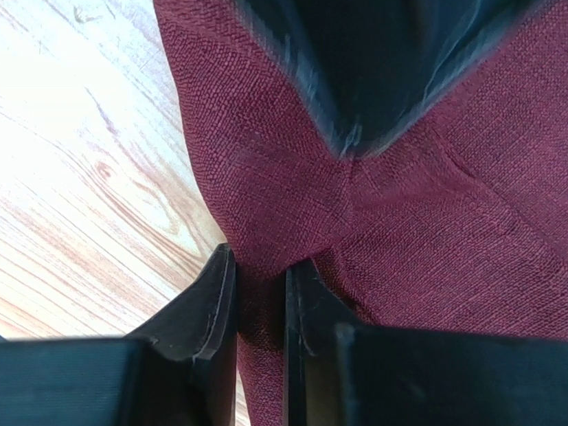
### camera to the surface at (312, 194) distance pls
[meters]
0.121 meters

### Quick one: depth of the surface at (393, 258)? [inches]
6.1 inches

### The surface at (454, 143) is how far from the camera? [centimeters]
14.9 centimeters

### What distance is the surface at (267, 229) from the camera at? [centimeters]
12.0 centimeters

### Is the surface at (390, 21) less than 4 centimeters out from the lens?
No

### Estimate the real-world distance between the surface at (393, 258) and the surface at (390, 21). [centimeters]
9.7 centimeters

